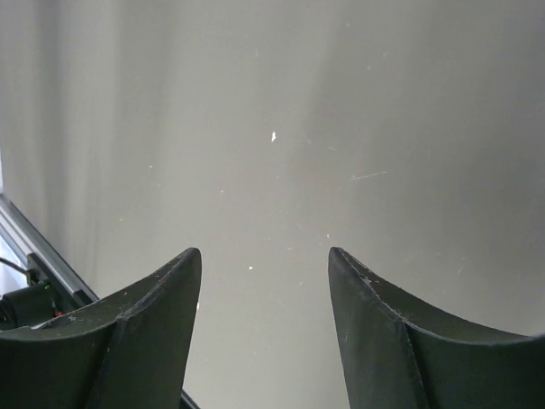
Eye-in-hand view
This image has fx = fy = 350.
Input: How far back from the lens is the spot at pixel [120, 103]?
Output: Looks like 36.1 cm.
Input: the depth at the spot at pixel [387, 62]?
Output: About 19.2 cm.
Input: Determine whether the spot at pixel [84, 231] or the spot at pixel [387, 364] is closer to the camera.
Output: It's the spot at pixel [387, 364].
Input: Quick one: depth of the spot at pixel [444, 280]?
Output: Estimated at 19.3 cm.
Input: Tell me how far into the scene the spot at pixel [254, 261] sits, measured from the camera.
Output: It's about 28.1 cm away.
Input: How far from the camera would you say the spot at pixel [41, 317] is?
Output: I'd estimate 53.1 cm.
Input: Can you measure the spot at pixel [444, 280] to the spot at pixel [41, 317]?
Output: About 57.5 cm.
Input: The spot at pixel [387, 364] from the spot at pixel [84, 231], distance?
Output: Somewhere around 47.9 cm.
